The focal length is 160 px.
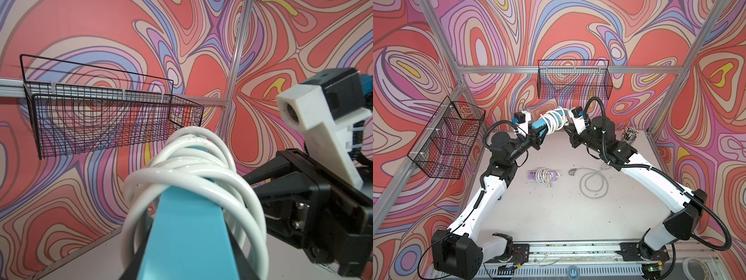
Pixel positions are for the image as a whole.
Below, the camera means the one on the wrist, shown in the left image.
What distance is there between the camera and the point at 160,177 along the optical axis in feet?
0.262

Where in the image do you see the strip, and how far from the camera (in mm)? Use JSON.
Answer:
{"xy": [179, 177], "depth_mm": 78}

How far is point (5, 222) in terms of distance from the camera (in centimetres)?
35.7

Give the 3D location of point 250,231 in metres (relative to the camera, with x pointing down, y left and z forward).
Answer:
(0.042, -0.031, 0.077)

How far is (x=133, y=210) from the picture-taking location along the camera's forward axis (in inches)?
3.15

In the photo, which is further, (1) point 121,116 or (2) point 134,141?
(2) point 134,141

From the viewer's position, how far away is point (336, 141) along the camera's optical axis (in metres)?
0.130

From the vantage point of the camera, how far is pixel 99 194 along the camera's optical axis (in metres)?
0.516

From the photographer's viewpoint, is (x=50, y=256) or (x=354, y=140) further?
(x=50, y=256)

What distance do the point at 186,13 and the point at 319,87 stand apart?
0.589 m

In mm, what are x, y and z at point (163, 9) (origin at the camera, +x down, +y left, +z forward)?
(-389, 74, 493)

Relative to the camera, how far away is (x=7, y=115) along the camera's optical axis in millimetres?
320

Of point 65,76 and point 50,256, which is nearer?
point 65,76

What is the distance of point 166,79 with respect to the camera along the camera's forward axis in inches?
22.70

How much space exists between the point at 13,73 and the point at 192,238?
456 mm

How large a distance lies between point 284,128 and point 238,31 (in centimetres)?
49.4

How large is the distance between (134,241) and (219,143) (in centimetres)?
8.3

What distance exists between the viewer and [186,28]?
0.574 meters
